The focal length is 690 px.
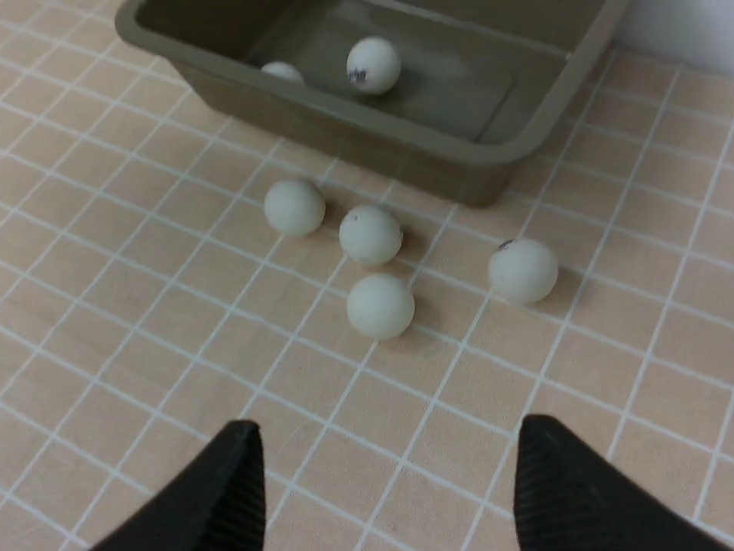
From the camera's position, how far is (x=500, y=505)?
361mm

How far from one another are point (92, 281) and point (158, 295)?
0.161 feet

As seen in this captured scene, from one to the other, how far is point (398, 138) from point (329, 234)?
10.1 cm

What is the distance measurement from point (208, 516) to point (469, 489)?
302 millimetres

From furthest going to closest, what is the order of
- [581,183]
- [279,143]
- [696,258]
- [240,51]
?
[240,51], [279,143], [581,183], [696,258]

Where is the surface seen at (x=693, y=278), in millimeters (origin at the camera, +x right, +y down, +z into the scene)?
(196, 2, 420)

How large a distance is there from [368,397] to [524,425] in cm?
29.4

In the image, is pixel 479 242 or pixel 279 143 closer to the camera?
pixel 479 242

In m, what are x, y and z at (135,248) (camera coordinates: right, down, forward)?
(-0.158, -0.018, 0.474)

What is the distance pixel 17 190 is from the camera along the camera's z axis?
0.51 metres

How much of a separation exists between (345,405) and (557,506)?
311mm

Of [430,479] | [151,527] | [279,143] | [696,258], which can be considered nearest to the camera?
[151,527]

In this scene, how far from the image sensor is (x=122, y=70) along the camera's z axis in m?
0.58

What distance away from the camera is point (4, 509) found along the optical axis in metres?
0.39

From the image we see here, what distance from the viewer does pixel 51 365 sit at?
17.02 inches

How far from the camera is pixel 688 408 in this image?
0.38 m

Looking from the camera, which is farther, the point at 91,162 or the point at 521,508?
the point at 91,162

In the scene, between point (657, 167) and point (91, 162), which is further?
point (91, 162)

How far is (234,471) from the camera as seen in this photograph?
9.8cm

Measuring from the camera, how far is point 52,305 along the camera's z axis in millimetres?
456

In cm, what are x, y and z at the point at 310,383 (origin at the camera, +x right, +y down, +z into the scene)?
(-3.3, 6.4, 40.8)

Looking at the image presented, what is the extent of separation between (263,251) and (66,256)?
0.451ft

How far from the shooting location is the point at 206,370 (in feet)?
1.38
